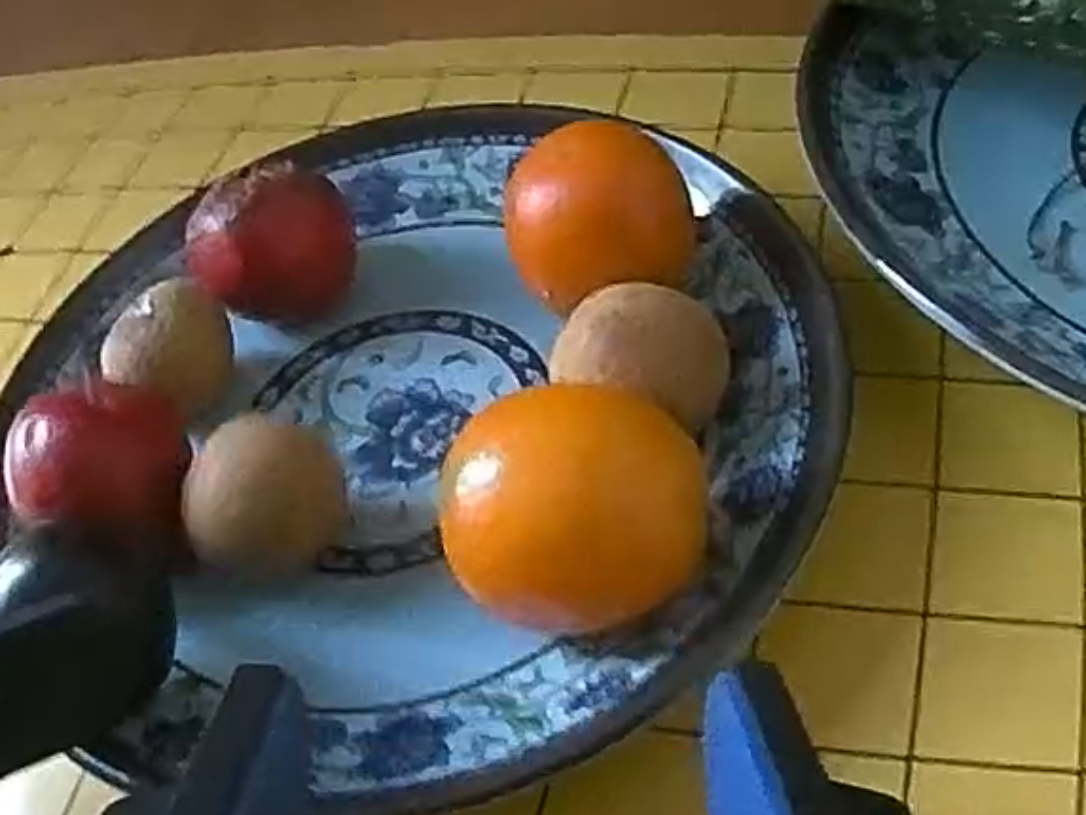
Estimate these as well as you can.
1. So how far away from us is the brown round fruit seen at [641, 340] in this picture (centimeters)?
16.4 cm.
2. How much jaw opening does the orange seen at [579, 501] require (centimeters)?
3.3 cm.
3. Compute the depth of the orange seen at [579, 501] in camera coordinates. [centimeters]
14.1 cm.
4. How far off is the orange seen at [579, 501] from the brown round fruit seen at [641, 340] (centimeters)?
3.2 cm.
